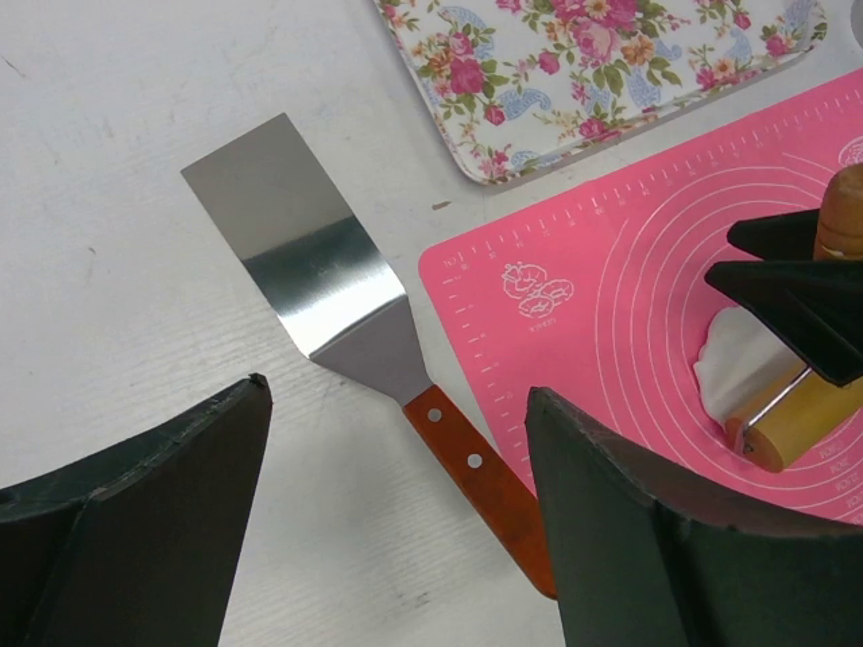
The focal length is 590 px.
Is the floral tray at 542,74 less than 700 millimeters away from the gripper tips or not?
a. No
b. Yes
b
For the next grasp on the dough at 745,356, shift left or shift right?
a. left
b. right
b
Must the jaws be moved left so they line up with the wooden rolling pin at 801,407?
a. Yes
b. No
b
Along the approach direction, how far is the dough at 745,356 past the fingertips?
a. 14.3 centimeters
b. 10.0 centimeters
a
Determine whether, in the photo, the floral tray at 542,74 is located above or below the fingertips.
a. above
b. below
a
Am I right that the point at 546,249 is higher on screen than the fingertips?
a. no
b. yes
b
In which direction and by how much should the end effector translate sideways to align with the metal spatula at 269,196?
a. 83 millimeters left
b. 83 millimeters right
a
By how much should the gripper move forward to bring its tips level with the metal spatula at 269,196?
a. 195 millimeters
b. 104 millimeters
a
